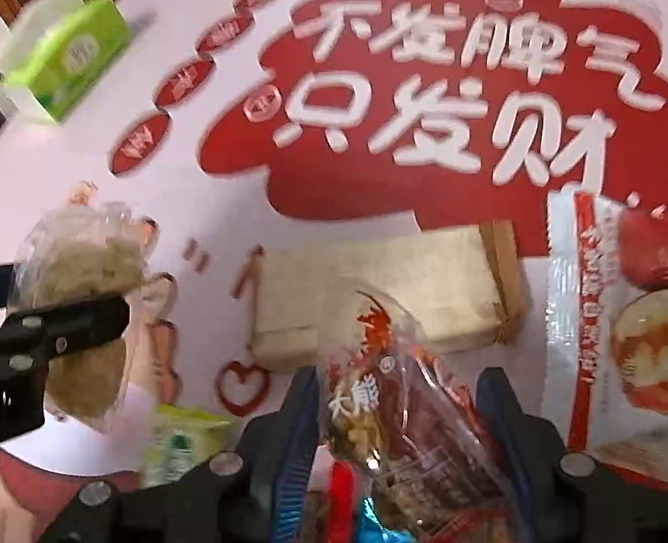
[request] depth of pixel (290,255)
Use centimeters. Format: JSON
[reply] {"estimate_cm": 21.3}
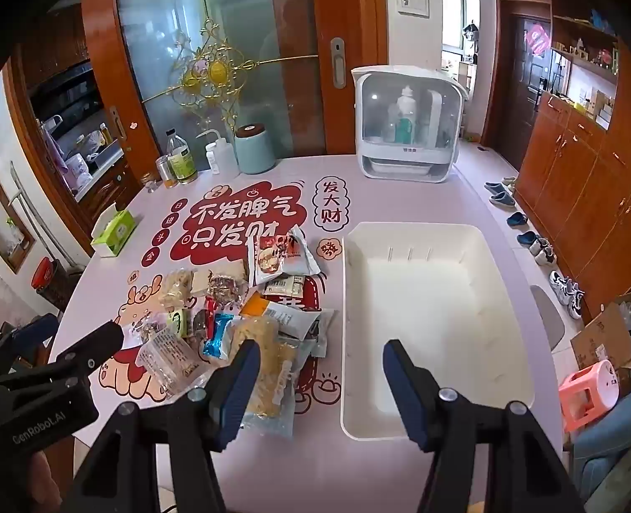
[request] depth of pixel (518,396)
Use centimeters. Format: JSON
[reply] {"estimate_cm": 20.5}
